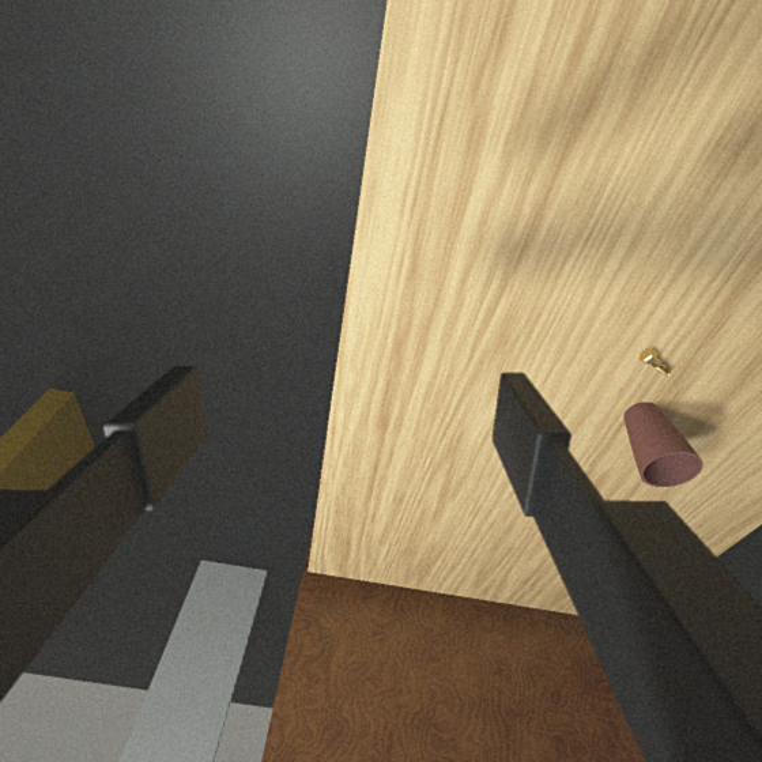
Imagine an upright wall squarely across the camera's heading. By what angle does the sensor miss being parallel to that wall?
about 49 degrees
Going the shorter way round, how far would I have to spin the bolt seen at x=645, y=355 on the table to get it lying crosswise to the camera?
about 36 degrees
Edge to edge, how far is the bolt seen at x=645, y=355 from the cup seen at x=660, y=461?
about 3.9 cm
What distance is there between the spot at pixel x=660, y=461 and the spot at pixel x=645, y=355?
about 11.1 cm
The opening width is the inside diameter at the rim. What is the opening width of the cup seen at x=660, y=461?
about 4.6 cm
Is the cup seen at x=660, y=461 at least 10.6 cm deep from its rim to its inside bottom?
nope
